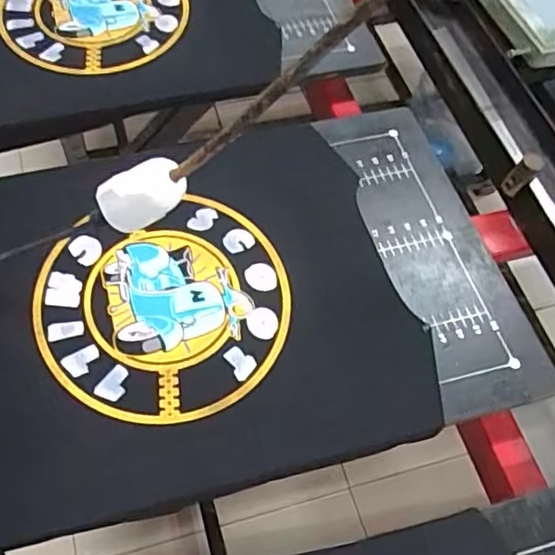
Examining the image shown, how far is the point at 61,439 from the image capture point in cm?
55.6

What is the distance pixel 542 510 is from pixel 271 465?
248mm

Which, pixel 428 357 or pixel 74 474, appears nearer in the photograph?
pixel 74 474

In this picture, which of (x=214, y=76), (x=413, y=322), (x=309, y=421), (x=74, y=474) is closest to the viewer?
(x=74, y=474)

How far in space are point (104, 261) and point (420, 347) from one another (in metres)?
0.348

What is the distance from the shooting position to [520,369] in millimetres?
641

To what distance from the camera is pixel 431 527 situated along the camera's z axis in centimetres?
56.4

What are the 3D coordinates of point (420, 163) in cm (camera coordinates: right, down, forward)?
(17.5, -14.2, 76.9)

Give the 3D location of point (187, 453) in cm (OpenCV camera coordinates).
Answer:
(-8.5, 16.3, 56.0)

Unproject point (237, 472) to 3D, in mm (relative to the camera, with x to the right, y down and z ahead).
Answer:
(-39, 180, 562)

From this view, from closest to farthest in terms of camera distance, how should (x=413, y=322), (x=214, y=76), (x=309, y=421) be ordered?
(x=309, y=421) → (x=413, y=322) → (x=214, y=76)

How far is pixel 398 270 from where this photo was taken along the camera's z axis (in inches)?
27.33

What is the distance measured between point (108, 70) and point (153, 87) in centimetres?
7.6

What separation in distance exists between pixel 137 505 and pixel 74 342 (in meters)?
0.173

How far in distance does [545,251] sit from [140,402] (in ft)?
1.624

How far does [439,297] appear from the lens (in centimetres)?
68.1

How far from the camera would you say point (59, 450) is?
0.551 meters

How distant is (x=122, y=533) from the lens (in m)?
1.309

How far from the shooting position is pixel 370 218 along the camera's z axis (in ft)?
2.366

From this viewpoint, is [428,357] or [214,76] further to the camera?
[214,76]

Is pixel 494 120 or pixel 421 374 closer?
pixel 421 374

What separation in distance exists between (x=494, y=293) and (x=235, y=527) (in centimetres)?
94.5

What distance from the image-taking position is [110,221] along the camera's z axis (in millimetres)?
446
